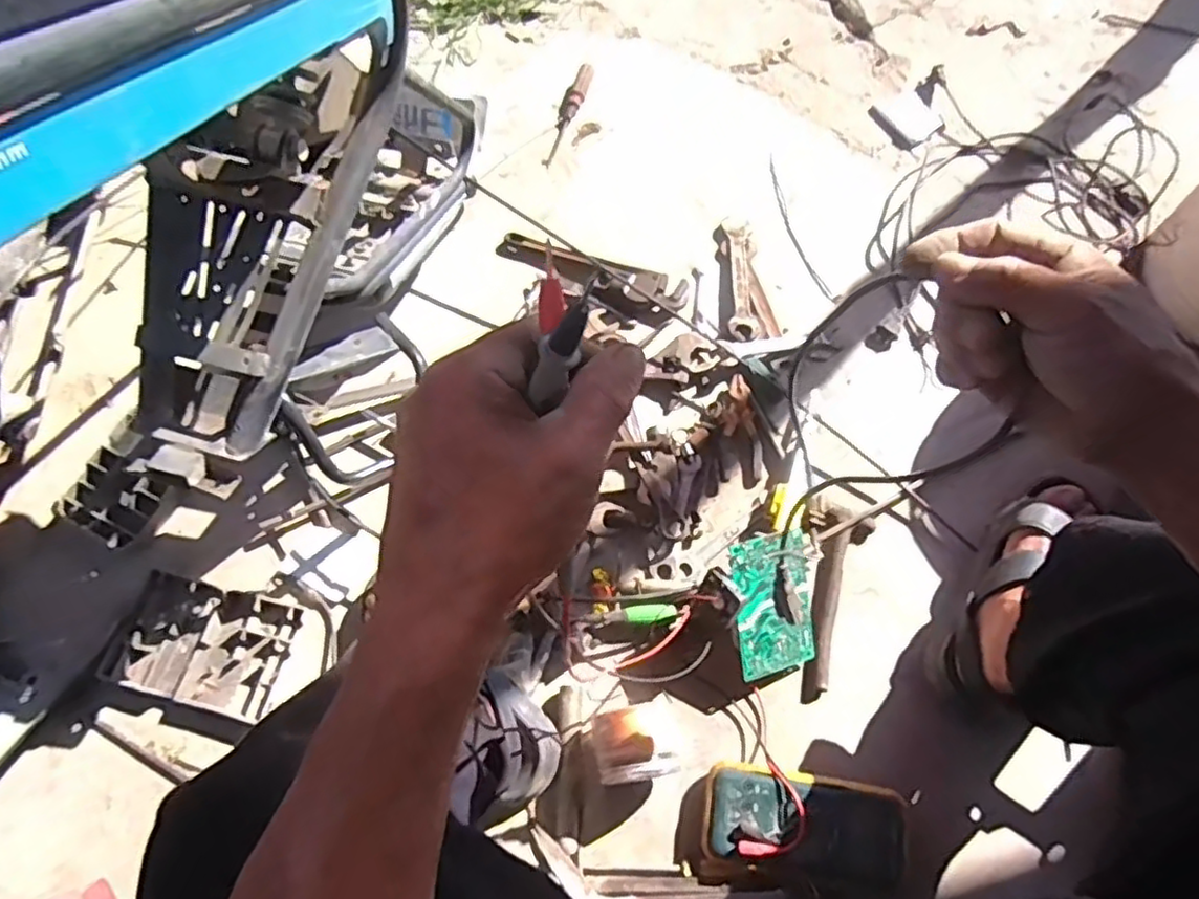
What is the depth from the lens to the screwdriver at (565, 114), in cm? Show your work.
Edges: (594, 68), (543, 163)
True size parallel to the image plane: about 16.5 cm
Apparent size = sqrt((594 - 543)^2 + (163 - 68)^2) = 108 px
Focal length: about 710 px
Depth = focal length * true size / apparent size = 710 * 16.5 / 108 = 108.5 cm
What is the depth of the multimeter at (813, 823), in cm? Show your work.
Edges: (702, 819), (906, 850)
True size parallel to the image plane: about 20.1 cm
Apparent size = sqrt((906 - 702)^2 + (850 - 819)^2) = 206 px
Depth = focal length * true size / apparent size = 710 * 20.1 / 206 = 69.3 cm
